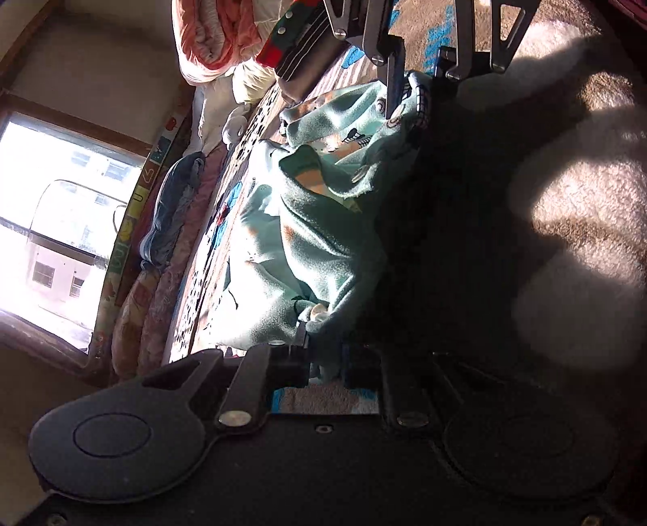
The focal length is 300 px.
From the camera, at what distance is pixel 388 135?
0.131 metres

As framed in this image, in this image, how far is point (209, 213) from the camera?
1.090 meters

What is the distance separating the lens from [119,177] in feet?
4.911

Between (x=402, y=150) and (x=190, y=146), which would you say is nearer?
(x=402, y=150)

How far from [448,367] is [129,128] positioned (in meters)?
2.010

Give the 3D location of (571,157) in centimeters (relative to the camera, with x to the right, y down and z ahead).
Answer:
(11.7, -4.9, 10.1)

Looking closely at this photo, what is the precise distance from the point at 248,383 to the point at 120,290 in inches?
69.76

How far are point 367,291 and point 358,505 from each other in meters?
0.096

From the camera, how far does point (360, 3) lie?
0.383 feet

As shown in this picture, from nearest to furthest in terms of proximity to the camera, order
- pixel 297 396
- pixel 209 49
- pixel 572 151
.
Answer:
pixel 572 151 < pixel 297 396 < pixel 209 49

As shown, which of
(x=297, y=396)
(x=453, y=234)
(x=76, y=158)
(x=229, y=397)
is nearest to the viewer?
(x=229, y=397)

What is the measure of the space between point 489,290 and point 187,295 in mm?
967

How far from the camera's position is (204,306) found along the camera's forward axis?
608mm

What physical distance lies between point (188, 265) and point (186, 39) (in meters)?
0.856

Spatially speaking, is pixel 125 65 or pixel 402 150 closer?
pixel 402 150

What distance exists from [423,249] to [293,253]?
0.077 metres

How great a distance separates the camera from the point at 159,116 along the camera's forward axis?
4.969ft

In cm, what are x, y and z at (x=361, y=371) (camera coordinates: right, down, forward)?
(1.2, 3.7, 9.5)

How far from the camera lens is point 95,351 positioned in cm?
130.0

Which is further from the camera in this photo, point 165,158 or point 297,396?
point 165,158

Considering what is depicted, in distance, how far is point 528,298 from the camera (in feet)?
0.355

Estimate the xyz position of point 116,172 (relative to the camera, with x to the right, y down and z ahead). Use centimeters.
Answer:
(-130.1, -55.1, 148.6)

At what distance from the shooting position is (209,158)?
1.246 m
